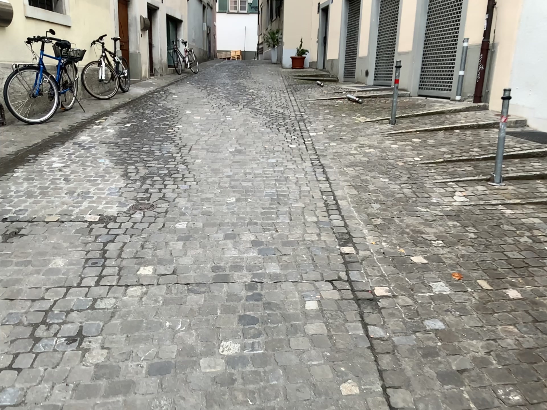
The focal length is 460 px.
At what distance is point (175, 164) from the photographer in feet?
14.7

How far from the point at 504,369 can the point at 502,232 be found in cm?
155

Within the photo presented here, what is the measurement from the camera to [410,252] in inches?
115

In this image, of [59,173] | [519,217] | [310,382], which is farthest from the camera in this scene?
[59,173]

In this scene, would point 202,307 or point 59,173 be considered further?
point 59,173

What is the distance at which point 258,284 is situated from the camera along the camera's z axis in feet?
8.19

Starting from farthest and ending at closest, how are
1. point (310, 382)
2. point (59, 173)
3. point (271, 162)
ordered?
point (271, 162) > point (59, 173) > point (310, 382)

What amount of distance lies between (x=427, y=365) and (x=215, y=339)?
3.03 feet

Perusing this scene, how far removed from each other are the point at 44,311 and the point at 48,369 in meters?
0.43

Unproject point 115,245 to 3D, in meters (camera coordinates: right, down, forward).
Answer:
(-1.00, 0.26, 2.86)

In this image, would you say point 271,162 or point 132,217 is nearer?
point 132,217

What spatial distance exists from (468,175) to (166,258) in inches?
125

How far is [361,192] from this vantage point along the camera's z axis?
3934 mm

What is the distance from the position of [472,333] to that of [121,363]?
1588 mm

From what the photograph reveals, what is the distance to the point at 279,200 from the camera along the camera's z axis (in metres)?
3.67

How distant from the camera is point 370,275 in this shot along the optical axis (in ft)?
8.59

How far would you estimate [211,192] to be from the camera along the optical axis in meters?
3.80

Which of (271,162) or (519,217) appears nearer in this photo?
(519,217)

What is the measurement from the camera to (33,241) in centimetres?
289

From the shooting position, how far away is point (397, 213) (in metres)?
3.51

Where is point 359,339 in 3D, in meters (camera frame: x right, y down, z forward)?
(0.39, 0.62, 2.08)

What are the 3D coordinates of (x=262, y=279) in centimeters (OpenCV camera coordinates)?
(-6, 42, 254)

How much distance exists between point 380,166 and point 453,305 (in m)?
2.49
